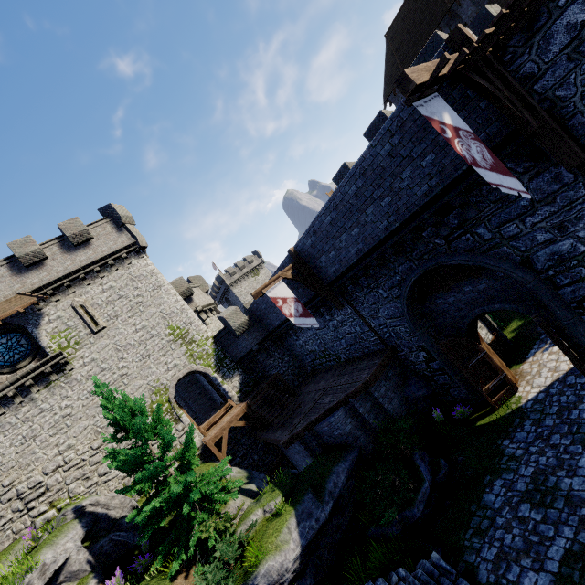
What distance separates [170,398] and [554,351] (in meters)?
21.1

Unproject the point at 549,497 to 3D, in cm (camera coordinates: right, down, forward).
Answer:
(683, 545, 776)

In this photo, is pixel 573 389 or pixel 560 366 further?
pixel 560 366

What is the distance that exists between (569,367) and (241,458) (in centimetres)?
1784

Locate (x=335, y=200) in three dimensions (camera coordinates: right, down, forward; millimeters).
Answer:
(1700, -3597, 11453)

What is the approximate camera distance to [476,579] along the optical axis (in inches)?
281

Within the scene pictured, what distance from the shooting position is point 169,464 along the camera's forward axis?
1207cm

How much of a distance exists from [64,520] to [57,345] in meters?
10.0

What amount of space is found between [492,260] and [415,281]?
2.76 m

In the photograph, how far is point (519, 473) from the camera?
8914 millimetres

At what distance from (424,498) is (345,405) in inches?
180

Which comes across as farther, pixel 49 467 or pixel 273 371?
pixel 273 371

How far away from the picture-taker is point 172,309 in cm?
2183

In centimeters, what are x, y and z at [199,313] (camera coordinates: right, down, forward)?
(-851, 189, 2683)

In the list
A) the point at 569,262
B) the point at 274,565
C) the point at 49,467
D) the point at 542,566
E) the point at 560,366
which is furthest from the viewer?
the point at 49,467

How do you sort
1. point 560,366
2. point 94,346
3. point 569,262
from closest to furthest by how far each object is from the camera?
point 569,262, point 560,366, point 94,346

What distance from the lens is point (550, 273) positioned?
8359 millimetres

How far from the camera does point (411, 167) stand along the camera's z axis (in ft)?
29.0

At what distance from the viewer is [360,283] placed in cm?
1377

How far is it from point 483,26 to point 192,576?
20.0m

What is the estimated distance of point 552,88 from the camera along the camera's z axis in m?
6.39

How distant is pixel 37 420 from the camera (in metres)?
16.8

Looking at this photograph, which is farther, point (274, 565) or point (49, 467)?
point (49, 467)
